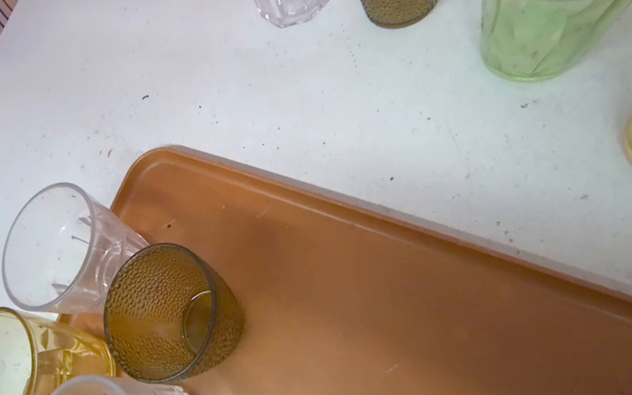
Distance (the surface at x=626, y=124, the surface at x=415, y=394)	19 cm
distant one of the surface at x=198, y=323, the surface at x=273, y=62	the surface at x=273, y=62
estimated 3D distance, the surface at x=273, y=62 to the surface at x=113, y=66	19 cm
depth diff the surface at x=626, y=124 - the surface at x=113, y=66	-11 cm
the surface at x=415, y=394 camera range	24 cm
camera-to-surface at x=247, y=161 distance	32 cm
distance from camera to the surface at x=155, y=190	32 cm
